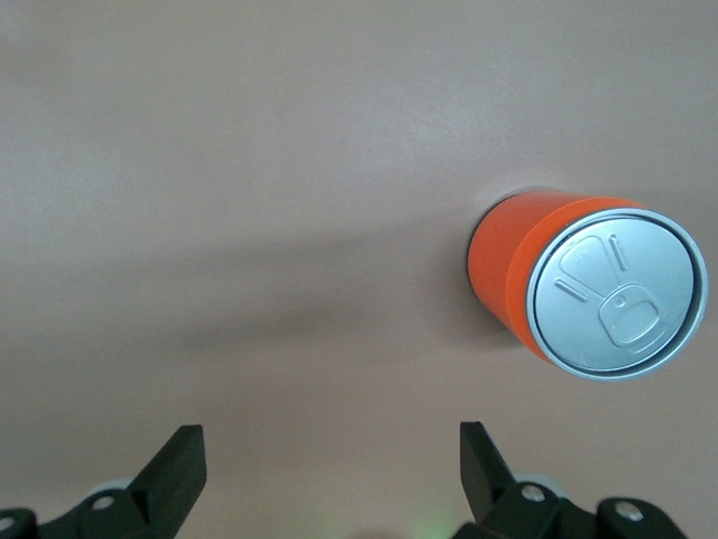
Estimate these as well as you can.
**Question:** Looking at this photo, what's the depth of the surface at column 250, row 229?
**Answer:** around 590 millimetres

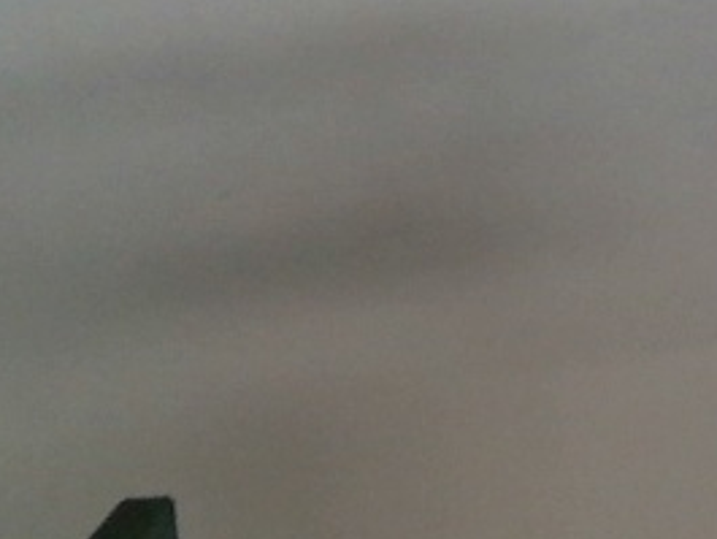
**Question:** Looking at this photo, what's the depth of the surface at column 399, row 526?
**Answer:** around 627 millimetres

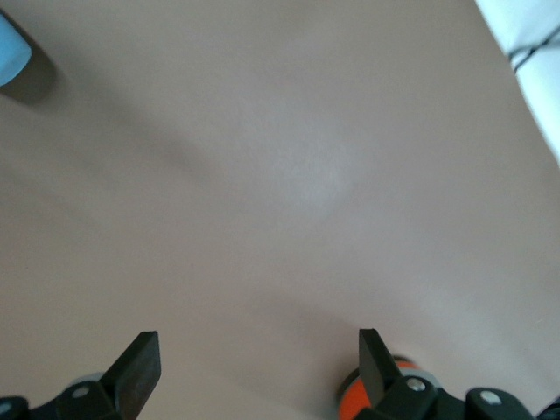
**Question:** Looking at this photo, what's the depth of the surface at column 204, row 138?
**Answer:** around 416 millimetres

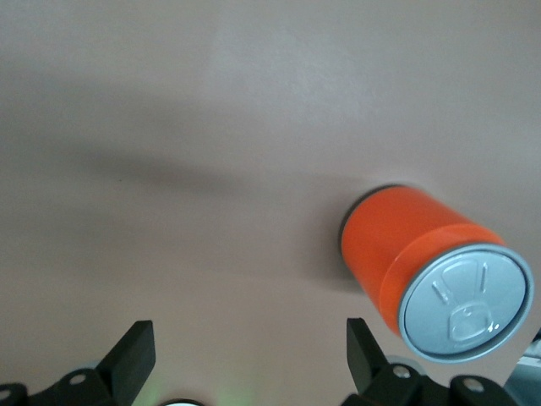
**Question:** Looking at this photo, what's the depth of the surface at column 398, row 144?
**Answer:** around 515 millimetres

